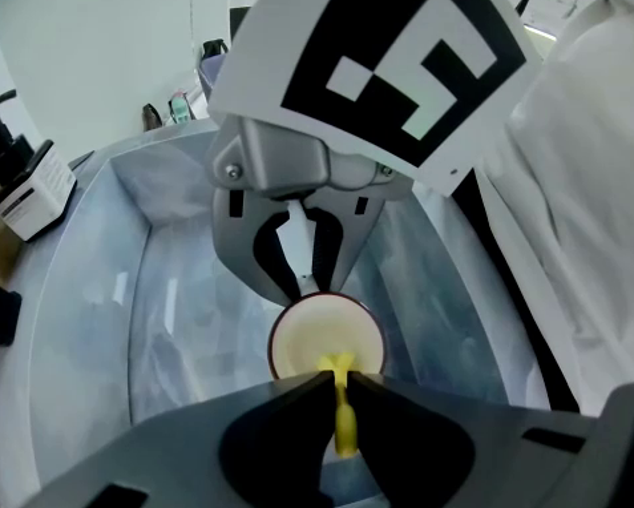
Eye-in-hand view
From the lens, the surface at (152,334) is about 205 mm away.
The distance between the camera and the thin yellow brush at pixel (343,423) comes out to 58 mm.
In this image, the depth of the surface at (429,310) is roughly 162 mm.
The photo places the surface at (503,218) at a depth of 127 mm.
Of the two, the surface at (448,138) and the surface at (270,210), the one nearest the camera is the surface at (448,138).
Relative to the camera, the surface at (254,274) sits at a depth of 134 mm.
